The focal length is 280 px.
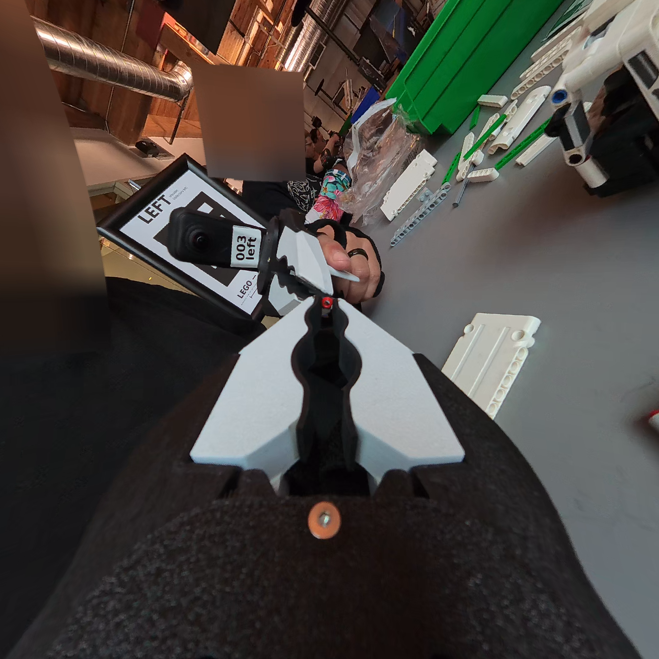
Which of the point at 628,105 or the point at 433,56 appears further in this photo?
the point at 433,56

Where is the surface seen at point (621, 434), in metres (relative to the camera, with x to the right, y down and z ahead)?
(0.104, 0.037, 0.099)

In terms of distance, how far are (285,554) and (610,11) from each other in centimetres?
20.0

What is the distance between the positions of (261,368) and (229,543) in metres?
0.049

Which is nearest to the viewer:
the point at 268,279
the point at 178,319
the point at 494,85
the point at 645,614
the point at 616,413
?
the point at 645,614

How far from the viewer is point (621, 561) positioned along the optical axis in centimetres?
8.4

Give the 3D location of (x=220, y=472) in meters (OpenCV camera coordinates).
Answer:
(-0.024, 0.032, 0.061)

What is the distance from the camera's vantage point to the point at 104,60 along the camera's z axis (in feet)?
7.243

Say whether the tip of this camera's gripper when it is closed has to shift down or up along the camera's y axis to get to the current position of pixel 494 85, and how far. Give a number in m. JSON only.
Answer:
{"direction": "up", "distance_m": 0.313}

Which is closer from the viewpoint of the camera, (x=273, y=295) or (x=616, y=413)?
(x=616, y=413)

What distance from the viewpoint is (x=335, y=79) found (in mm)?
4909

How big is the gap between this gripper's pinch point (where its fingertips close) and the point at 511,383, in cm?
10.4

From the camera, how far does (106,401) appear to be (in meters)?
0.219

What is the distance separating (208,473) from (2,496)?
20.4 cm

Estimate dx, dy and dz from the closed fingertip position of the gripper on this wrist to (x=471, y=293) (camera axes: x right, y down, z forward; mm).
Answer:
(104, -11, 49)

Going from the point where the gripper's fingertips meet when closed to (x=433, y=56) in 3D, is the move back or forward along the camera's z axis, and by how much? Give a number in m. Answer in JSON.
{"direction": "forward", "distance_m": 0.199}

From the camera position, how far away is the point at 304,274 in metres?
0.165

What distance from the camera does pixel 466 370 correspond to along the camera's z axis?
0.528 feet

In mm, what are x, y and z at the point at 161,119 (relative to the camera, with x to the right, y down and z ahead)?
(-2575, -3221, 4237)

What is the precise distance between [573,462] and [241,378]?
0.127 metres

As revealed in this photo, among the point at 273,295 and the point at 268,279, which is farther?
the point at 268,279

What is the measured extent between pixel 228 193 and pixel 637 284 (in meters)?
0.653

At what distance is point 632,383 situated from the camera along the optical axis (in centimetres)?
10.4

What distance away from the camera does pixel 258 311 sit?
55.7cm

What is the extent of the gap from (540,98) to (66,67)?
315.9 centimetres

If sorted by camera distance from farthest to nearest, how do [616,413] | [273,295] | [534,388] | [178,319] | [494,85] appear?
1. [494,85]
2. [178,319]
3. [273,295]
4. [534,388]
5. [616,413]

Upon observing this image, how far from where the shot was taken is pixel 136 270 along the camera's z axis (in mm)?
2230
